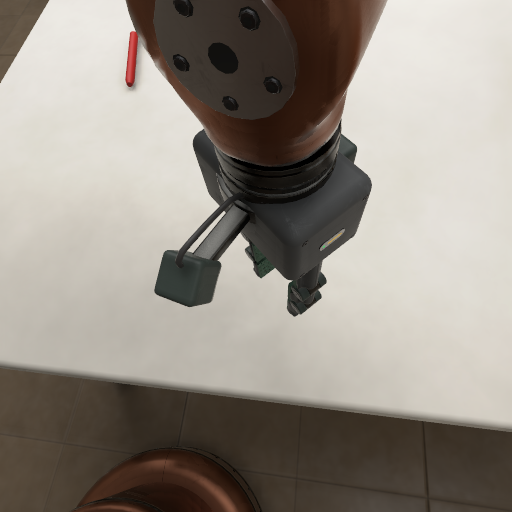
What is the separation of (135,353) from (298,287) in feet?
0.866

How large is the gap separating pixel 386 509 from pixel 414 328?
83.9cm

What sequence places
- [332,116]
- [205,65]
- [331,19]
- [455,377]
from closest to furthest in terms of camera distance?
[331,19]
[205,65]
[332,116]
[455,377]

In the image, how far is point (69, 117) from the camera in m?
0.639

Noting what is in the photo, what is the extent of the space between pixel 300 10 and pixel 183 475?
1.019 metres

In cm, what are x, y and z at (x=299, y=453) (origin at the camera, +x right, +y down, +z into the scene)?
(12.8, 57.9, 106.5)

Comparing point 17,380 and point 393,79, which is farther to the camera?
point 17,380

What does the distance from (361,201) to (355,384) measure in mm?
286

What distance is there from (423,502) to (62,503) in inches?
40.37

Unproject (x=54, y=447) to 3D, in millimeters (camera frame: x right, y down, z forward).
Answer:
(-626, 595, 1128)

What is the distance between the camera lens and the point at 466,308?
1.437 feet

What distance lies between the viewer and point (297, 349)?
1.424ft

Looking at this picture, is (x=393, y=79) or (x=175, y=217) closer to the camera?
(x=175, y=217)

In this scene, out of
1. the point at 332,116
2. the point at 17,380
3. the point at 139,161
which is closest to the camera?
the point at 332,116

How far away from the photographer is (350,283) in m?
0.464

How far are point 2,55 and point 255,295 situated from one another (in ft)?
7.854

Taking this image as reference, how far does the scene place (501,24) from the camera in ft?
2.127

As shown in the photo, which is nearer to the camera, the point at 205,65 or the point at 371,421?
the point at 205,65

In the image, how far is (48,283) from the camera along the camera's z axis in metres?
0.501

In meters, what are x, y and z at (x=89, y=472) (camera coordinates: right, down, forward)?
(-0.500, 0.650, 1.090)

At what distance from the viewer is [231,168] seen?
172 millimetres

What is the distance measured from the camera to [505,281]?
44.8 centimetres

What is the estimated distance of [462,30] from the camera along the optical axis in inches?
25.60
